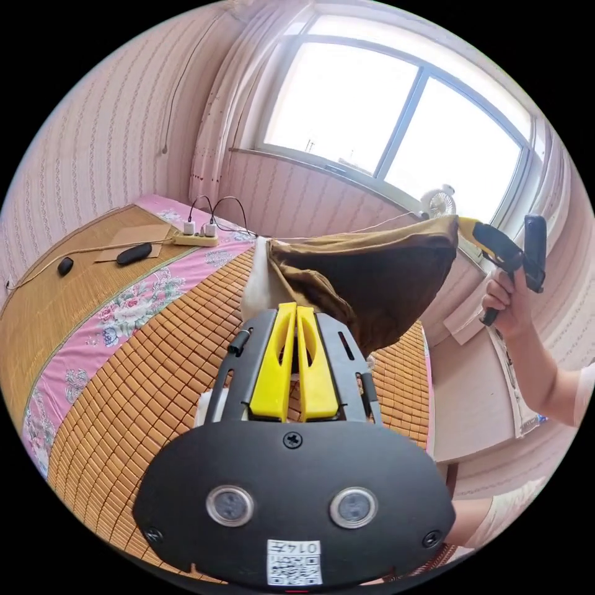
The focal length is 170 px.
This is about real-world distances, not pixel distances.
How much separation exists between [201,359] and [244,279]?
0.975 feet

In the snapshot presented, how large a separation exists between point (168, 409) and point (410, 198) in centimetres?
153.4

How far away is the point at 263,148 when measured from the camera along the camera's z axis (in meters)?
1.05

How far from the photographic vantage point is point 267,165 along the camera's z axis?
106.1 centimetres

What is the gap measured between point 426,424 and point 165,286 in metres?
0.88

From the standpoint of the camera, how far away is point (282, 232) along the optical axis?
4.384 feet

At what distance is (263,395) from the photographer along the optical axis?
64 mm

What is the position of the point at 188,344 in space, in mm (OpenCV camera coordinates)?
(-262, 97, 353)

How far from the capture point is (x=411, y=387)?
0.44 meters

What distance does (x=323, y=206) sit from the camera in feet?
3.67

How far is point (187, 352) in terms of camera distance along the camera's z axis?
0.34 meters

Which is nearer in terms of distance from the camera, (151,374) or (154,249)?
(151,374)

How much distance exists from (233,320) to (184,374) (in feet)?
0.61

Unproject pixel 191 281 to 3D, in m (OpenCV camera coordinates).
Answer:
(-0.339, -0.065, 0.481)

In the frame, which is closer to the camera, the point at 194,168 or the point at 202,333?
the point at 202,333

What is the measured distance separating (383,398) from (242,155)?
67.33 inches

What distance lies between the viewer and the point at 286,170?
1.05 metres

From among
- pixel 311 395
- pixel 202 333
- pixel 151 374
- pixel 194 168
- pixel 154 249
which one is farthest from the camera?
pixel 194 168

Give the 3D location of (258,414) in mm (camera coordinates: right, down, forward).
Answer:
(-16, 44, 59)

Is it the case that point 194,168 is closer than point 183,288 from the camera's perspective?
No

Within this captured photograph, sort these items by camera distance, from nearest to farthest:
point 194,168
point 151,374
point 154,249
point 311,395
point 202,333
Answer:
1. point 311,395
2. point 151,374
3. point 202,333
4. point 154,249
5. point 194,168

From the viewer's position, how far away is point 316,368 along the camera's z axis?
0.250 feet

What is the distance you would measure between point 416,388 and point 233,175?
69.84 inches
